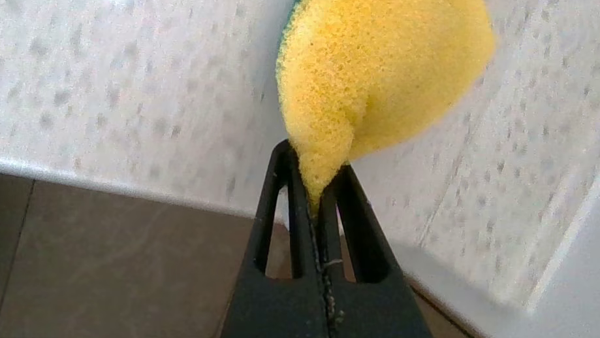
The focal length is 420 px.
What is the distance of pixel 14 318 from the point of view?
0.897m

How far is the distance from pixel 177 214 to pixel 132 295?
0.245 meters

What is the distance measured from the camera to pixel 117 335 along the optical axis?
106.9 centimetres

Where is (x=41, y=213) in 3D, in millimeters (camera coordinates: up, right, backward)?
(-96, -561, -866)

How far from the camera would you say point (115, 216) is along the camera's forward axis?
3.184 feet

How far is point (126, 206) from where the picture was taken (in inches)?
38.60

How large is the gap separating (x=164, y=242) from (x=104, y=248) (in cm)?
15.1

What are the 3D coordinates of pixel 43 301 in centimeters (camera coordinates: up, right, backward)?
(-30.7, -59.4, -92.3)

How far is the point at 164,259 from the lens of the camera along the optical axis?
1.092 m

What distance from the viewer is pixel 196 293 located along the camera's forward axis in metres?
1.192

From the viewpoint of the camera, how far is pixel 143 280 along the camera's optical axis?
1.068m

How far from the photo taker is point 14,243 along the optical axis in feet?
2.800

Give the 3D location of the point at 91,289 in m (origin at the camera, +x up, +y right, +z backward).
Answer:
(-0.295, -0.509, -0.986)

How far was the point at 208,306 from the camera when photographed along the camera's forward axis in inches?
48.41
